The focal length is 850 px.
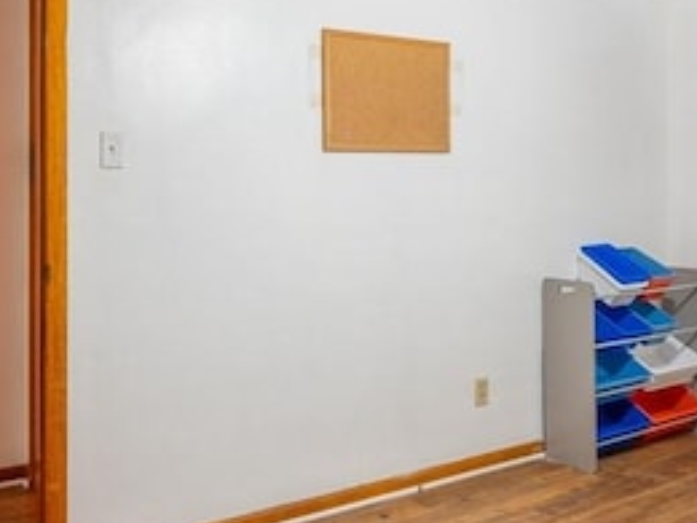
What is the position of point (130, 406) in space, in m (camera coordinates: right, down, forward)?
(-0.69, 0.46, 2.73)

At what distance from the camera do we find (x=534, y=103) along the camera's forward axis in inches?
146

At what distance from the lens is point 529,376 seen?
3.70 m

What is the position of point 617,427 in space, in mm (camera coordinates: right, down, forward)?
(1194, 736, 3679)

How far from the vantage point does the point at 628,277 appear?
3.68m

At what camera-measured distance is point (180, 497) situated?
2.83 meters

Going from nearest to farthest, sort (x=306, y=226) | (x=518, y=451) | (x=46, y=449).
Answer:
(x=46, y=449) < (x=306, y=226) < (x=518, y=451)

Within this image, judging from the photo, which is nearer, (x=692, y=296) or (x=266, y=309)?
(x=266, y=309)

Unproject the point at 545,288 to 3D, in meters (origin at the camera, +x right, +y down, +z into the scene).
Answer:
(0.87, 0.12, 3.71)

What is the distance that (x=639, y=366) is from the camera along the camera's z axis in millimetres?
3705

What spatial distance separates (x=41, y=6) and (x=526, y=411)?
2455 millimetres

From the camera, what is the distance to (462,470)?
349cm

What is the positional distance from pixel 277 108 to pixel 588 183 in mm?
1631

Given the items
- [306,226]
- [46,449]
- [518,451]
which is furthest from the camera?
[518,451]

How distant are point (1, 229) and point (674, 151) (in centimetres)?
315

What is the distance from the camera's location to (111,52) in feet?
8.80

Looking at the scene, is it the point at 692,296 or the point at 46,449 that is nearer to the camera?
the point at 46,449

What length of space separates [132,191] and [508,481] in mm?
1874

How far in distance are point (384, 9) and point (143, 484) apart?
1.91m

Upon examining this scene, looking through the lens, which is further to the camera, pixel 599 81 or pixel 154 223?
pixel 599 81

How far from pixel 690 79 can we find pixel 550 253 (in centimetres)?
121

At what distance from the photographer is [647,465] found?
3.59 meters

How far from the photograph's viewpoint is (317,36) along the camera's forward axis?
310 centimetres
